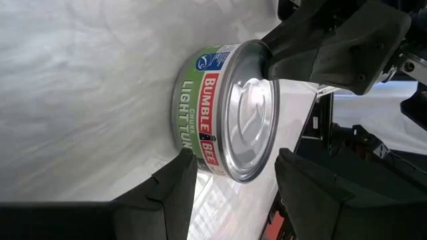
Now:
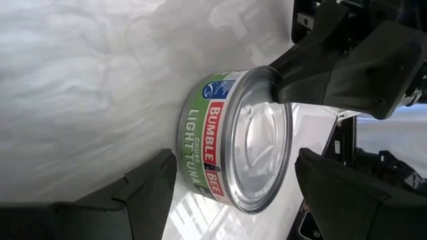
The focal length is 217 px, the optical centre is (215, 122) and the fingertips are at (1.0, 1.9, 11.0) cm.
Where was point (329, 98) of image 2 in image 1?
[314, 75]
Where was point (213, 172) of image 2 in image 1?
[209, 141]
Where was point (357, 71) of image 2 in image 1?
[342, 48]
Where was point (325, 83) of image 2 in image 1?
[312, 60]
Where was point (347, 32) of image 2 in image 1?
[332, 9]
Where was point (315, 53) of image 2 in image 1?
[302, 30]
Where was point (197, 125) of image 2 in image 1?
[191, 96]
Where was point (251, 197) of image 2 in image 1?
[242, 167]
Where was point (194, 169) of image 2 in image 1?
[189, 140]
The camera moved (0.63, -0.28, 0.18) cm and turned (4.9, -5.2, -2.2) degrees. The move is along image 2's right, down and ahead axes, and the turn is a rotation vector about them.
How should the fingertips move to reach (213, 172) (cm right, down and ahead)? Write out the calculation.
Same point in image 1: (209, 141)
Lens distortion: small
Without the rotation = (209, 141) rotated by (-4.9, 5.2, 2.2) degrees = (228, 160)
Shift in x = 228 - 213 = 15 px
Pixels from centre = 228 - 215 = 13 px
Depth = (focal length * move right - pixels from centre * move ahead) / shift = (217 * 0.63 - 13 * 0.18) / 15 = (136.71 - 2.34) / 15 = 134.37 / 15 = 9.0 cm
Right of the camera = (x - centre x) * depth / focal length = (213 - 215) * 9.0 / 217 = -0.1 cm
Down from the camera = (y - centre y) * depth / focal length = (172 - 122) * 9.0 / 217 = 2.1 cm
From the fingertips = (right, down, depth) - fingertips = (-0.1, 2.1, 9.0) - (1.0, 1.9, 11.0) = (-1.1, 0.2, -2.0) cm
If I closed now, would that point be between the fingertips? yes
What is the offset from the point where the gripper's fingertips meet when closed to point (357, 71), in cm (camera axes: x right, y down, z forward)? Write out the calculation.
Same point in image 1: (342, 48)
Lens distortion: small, but the shift is too small to rely on once the turn is undone
Estimated depth ~ 12.0 cm
Right of the camera ~ 8.0 cm
Down from the camera ~ -2.9 cm
From the fingertips = (right, down, depth) - fingertips = (8.0, -2.9, 12.0) - (1.0, 1.9, 11.0) = (7.0, -4.8, 1.0) cm
If I closed now, would that point be between the fingertips? no
